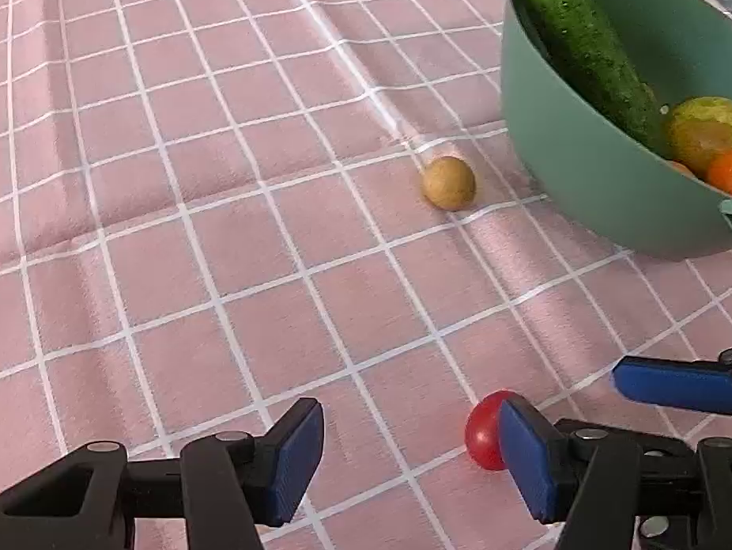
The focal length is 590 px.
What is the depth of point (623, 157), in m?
0.220
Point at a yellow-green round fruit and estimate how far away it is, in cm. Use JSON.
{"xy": [703, 128], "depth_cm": 28.8}
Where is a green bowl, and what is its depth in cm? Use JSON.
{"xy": [690, 50], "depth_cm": 33.9}
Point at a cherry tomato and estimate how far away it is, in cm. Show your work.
Pixel: (479, 421)
Edges: (482, 467), (492, 393)
Apparent size = sqrt((492 - 482)^2 + (467 - 393)^2) = 75 px
Actual size: about 2.8 cm
Depth = focal length * actual size / apparent size = 590 * 2.8 / 75 = 22.0 cm
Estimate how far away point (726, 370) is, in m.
0.181
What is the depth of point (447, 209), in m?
0.277
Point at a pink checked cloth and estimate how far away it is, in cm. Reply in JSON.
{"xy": [97, 178], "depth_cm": 24.8}
